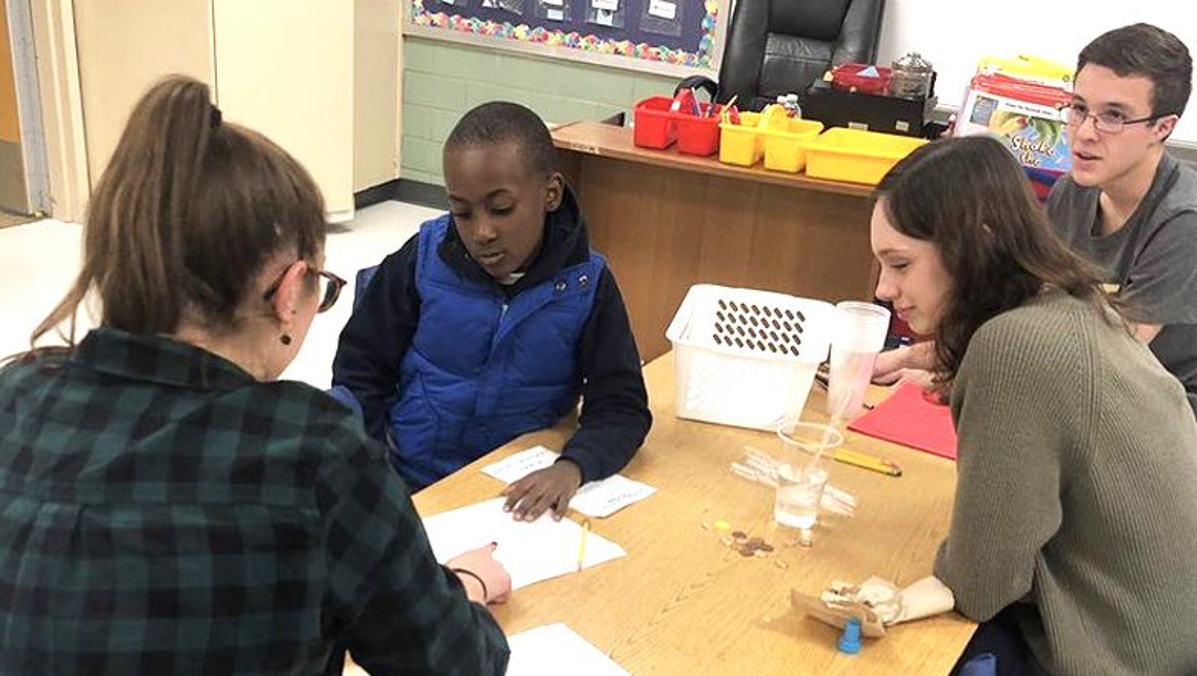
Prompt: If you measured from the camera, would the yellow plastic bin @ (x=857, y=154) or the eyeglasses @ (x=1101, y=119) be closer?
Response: The eyeglasses

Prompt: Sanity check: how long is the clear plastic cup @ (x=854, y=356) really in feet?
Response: 0.6 feet

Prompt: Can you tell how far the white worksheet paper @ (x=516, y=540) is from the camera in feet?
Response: 6.5 feet

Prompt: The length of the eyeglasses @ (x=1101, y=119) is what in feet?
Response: 0.6 feet

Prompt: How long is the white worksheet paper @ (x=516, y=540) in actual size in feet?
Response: 0.8 feet

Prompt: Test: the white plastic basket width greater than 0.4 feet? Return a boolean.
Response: True

